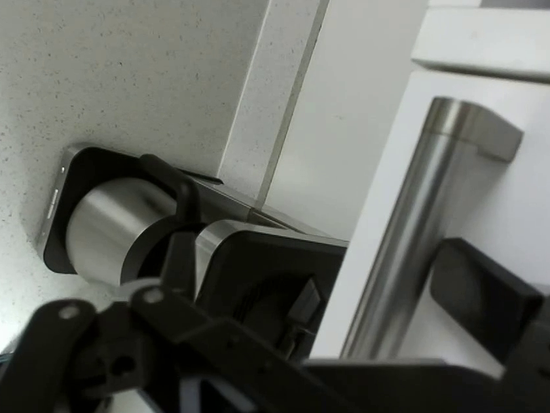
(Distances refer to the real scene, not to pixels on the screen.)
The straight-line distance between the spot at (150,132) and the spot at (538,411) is 68cm.
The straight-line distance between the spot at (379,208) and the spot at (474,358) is 6cm.
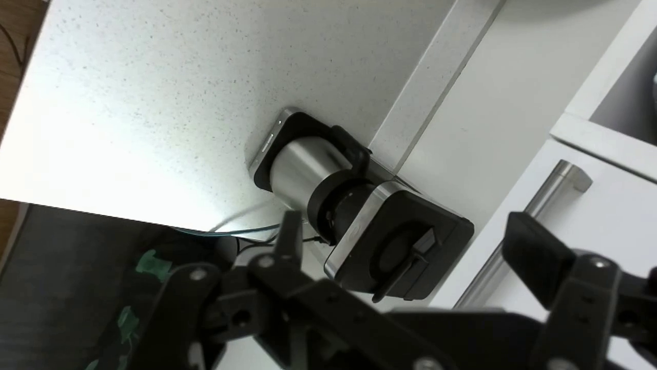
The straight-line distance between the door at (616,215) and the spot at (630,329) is 17cm.
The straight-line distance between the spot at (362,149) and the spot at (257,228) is 34cm.
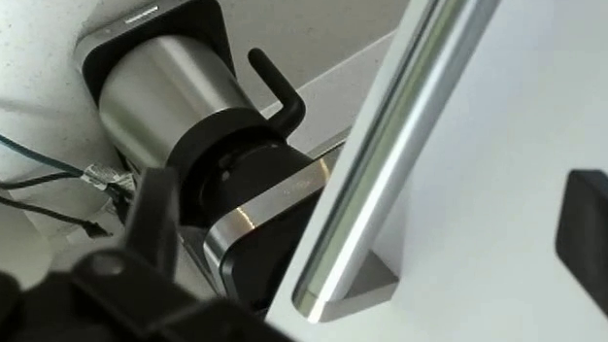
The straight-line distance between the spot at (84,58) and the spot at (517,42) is 62cm.
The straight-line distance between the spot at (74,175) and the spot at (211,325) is 80cm.
